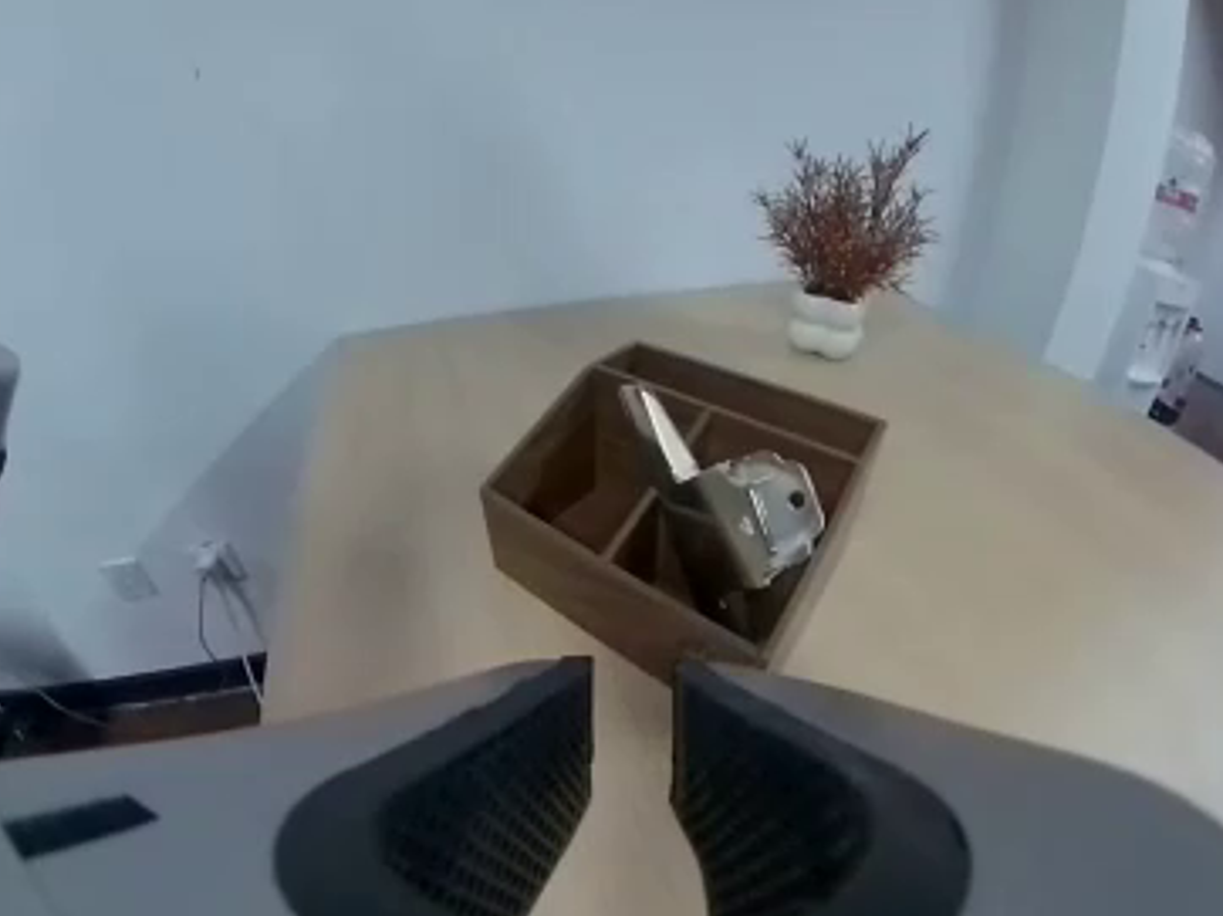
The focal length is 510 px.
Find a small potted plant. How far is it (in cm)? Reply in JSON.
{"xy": [846, 228], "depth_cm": 51.5}
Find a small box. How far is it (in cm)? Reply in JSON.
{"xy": [562, 552], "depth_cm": 25.8}
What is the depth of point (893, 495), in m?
0.411
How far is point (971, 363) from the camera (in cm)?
62.7
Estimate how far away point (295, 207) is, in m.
0.540
